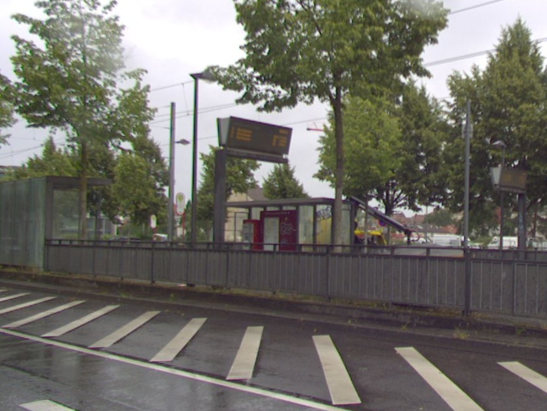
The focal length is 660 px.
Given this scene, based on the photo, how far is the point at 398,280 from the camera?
9738 mm

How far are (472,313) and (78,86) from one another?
13151mm

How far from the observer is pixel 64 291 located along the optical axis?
1731 cm

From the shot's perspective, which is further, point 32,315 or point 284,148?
point 284,148

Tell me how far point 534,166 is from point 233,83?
2270 cm

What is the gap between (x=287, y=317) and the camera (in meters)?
10.7

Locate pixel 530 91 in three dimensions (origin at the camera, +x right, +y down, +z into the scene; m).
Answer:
(12.55, -5.48, 30.64)

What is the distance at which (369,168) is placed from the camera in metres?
26.0

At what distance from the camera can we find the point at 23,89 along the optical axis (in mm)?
18873

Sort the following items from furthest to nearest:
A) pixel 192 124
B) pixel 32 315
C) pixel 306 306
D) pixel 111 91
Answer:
pixel 111 91 → pixel 192 124 → pixel 32 315 → pixel 306 306

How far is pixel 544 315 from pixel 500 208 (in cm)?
2829

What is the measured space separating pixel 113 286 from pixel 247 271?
15.9ft

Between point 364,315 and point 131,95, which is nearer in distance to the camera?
point 364,315

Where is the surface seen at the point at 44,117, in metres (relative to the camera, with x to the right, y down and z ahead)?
(-5.79, -2.19, 18.51)

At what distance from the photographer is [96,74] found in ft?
60.7

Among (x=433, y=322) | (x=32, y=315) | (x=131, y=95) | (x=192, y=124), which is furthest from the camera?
(x=131, y=95)

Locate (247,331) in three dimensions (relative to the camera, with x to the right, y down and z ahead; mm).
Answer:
(-369, 1874, 10225)

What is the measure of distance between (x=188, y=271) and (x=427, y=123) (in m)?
29.1

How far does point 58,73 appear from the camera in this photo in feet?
60.3

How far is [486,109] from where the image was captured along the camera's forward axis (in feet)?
106

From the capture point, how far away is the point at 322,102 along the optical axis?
1160 centimetres

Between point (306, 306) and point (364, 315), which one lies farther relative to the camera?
point (306, 306)

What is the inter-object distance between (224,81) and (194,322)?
431 cm
